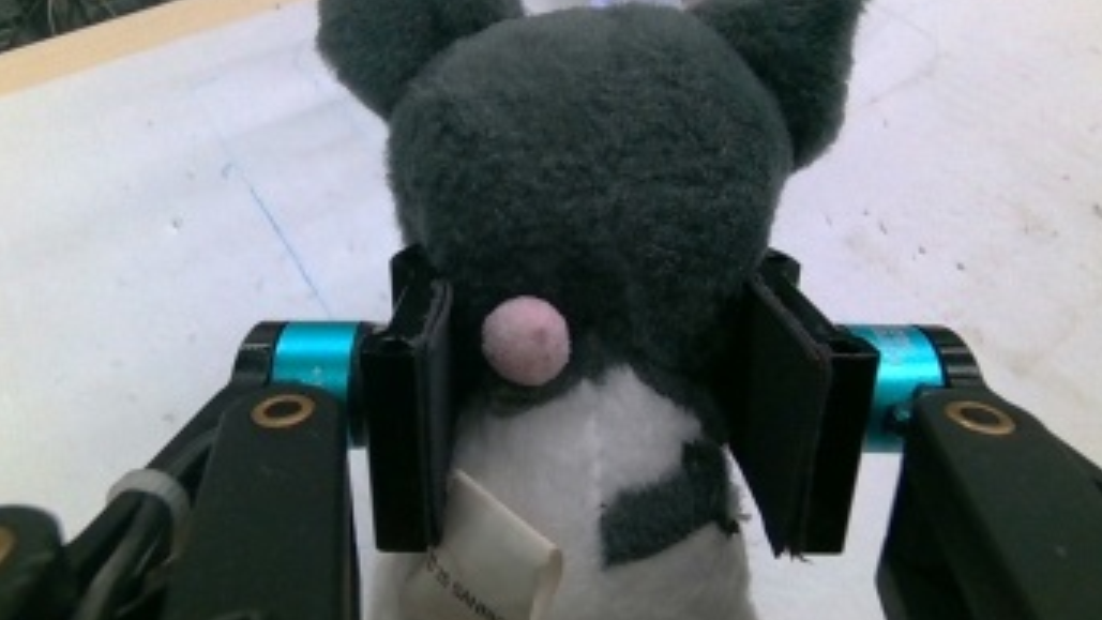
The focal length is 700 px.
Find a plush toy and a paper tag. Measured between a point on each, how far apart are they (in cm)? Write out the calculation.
Plush toy: pixel (602, 130), depth ~ 8.1 cm
Paper tag: pixel (480, 589), depth ~ 7.7 cm
Offset across the image ~ 5.3 cm
Depth offset = 8.1 - 7.7 = 0.4 cm
Total distance = sqrt(offset across the image**2 + depth offset**2) = sqrt(5.3**2 + 0.4**2) = 5.3 cm
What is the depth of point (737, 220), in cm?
8.4
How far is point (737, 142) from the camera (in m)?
0.08
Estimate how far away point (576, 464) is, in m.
0.08
